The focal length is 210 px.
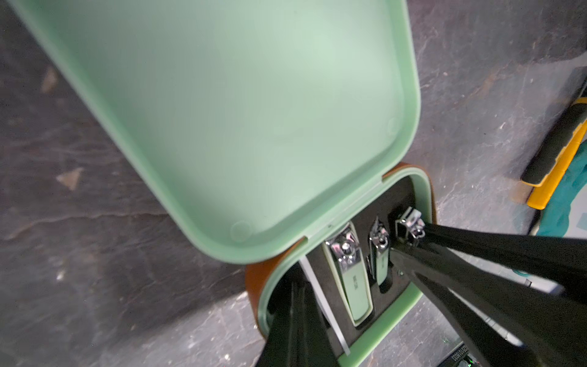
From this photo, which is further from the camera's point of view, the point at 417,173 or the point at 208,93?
the point at 417,173

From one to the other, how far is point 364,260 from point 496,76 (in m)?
0.160

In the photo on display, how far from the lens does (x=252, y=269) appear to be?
90 mm

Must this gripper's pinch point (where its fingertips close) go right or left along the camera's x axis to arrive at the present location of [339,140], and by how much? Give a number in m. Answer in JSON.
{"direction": "right", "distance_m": 0.020}

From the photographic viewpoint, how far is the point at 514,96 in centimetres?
17.2

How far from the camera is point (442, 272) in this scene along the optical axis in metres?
0.098

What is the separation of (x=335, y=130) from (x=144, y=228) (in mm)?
81

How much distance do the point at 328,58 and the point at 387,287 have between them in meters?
0.135

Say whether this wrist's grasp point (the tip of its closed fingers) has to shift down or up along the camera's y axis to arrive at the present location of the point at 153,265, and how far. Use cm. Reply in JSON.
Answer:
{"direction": "up", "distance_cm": 2.0}

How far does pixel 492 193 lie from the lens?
0.207m

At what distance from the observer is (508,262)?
0.096 metres

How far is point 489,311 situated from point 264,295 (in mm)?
90

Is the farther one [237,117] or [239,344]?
[239,344]

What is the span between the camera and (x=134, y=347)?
0.263ft

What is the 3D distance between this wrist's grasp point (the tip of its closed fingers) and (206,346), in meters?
0.048

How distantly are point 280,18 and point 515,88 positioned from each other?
0.212m

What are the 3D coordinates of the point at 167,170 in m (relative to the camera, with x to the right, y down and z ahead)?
(-0.043, -0.002, 0.069)

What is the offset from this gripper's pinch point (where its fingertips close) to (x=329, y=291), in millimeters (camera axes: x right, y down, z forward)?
(18, 5, 13)

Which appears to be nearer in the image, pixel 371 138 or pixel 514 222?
pixel 371 138

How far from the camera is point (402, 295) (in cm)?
15.1

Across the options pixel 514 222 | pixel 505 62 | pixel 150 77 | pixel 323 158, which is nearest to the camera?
pixel 150 77

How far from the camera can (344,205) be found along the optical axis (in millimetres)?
93

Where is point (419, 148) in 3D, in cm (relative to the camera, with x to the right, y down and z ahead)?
(7.9, -1.8, 13.0)

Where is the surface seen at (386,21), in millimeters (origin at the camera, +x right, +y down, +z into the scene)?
(40, -65, 90)

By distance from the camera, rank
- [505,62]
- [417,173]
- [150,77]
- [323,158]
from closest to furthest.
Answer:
[150,77] → [323,158] → [417,173] → [505,62]

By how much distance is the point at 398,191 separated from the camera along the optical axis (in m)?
0.116
